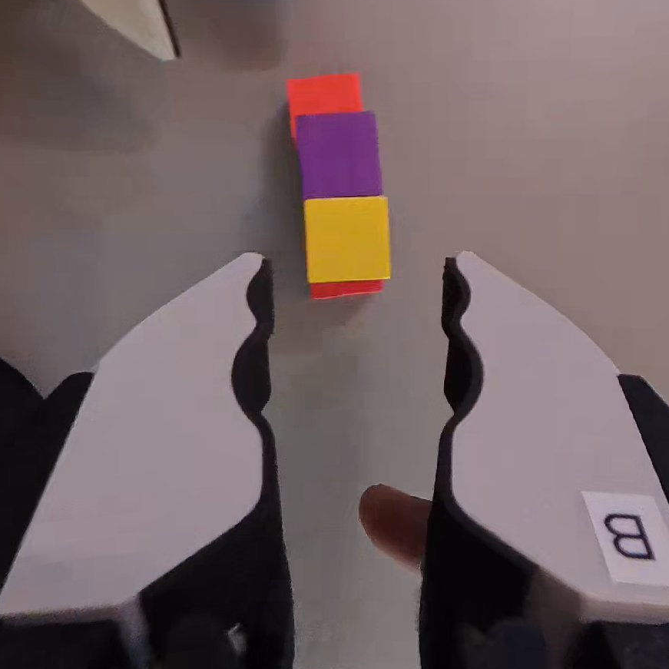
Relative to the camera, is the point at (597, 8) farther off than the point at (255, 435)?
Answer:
Yes.
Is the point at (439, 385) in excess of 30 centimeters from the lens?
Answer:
No.
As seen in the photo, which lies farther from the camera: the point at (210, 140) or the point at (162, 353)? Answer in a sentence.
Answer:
From the camera's viewpoint, the farther of the point at (210, 140) and the point at (162, 353) is the point at (210, 140).
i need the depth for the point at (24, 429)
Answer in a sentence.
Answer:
Measured from the camera, the point at (24, 429) is 8.6 centimeters away.
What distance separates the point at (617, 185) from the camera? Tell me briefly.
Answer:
The depth at the point at (617, 185) is 18.9 centimeters.
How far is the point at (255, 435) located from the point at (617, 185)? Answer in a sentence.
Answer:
In the real scene, the point at (255, 435) and the point at (617, 185) are separated by 15.7 centimeters, point to point.
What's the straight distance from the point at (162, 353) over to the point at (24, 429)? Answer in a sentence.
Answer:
The segment joining the point at (162, 353) and the point at (24, 429) has a length of 2.2 centimeters.
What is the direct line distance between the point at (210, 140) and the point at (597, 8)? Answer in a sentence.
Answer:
The straight-line distance between the point at (210, 140) and the point at (597, 8) is 12.7 centimeters.
